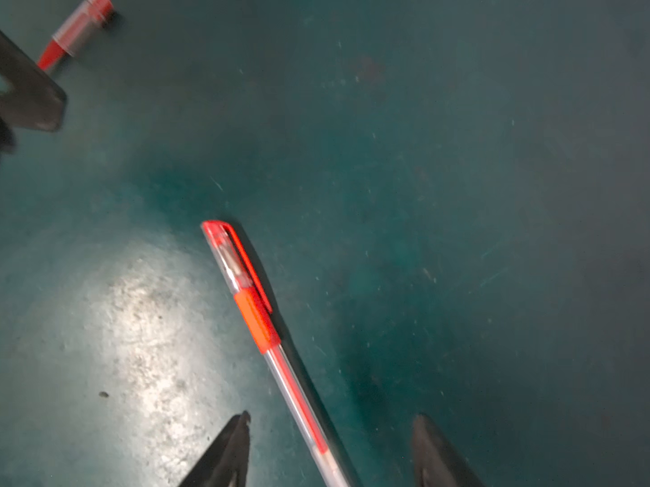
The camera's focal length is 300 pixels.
Relative to the gripper's current aim, how far over and up or down is the pen at (234,262)? Answer in m. 0.044m to the left; 0.022m up
tcp to the pen at (234,262) along the approach axis, how far
Answer in m. 0.069m
